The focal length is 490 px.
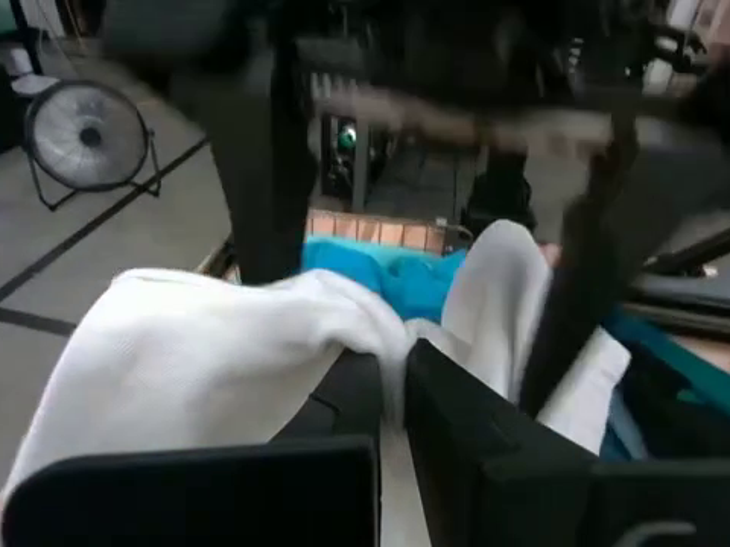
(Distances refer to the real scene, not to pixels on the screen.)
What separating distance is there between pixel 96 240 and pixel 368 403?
98.60 inches

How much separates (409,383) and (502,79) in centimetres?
7.8

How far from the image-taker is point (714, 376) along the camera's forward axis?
19.75 inches

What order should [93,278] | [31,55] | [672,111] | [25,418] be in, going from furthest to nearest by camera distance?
[31,55], [93,278], [25,418], [672,111]

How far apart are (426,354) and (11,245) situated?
2635 millimetres

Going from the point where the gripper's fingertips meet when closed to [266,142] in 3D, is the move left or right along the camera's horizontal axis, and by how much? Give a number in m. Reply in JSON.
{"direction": "left", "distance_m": 0.033}

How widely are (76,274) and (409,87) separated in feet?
7.442

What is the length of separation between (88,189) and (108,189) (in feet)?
0.296

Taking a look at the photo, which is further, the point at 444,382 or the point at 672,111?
the point at 672,111

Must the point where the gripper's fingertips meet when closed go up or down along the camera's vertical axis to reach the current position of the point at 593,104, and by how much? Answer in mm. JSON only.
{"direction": "up", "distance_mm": 61}

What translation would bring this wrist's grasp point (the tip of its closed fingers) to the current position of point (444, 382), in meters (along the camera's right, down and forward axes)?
(0.005, -0.002, -0.027)

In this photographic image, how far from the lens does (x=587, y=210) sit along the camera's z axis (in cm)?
11.6

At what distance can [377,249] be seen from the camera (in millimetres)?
581

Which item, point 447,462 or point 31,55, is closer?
point 447,462

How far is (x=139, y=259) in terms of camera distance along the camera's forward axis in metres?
2.135

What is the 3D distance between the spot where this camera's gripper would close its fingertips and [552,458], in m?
0.053

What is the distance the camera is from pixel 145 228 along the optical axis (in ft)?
7.705

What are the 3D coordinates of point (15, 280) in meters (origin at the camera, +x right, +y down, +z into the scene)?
(-1.427, 0.028, 1.977)

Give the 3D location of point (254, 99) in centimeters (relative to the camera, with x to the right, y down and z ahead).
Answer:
(-2.7, -4.2, 11.9)

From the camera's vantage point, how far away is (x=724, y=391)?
49.6 centimetres

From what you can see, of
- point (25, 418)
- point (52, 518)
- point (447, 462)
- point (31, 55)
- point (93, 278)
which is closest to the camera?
point (52, 518)

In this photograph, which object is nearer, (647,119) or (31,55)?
(647,119)

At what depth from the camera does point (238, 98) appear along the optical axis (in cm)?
12.0

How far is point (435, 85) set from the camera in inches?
4.82

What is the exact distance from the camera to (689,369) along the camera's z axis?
51.8cm

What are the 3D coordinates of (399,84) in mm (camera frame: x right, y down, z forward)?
(8, -47, 123)

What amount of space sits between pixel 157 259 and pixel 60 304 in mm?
422
